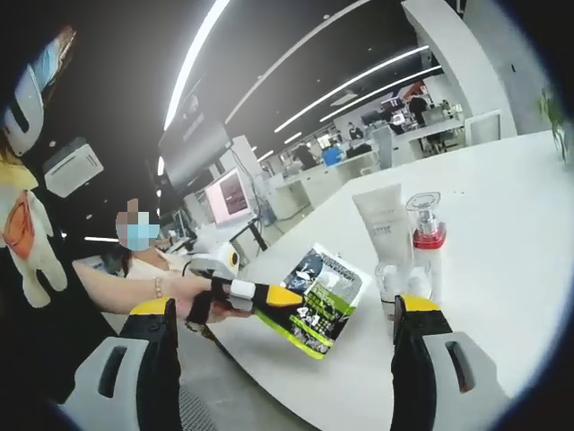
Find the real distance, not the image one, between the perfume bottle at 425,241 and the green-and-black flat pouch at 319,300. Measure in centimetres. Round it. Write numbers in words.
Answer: Sixteen centimetres
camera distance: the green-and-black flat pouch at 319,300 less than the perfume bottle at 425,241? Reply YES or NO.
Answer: NO
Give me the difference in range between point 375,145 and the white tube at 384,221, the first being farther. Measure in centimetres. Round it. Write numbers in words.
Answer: Two hundred sixteen centimetres
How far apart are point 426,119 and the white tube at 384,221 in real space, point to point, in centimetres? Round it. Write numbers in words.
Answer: Three hundred seventy-nine centimetres
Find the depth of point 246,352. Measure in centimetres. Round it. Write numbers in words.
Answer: Twenty-nine centimetres
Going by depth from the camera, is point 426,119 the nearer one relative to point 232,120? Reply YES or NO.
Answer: YES
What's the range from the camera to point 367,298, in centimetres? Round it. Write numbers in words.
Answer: Twenty-nine centimetres
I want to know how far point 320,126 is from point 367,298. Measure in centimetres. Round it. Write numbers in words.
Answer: Five hundred forty-eight centimetres
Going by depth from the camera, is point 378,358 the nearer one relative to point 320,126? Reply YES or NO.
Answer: YES
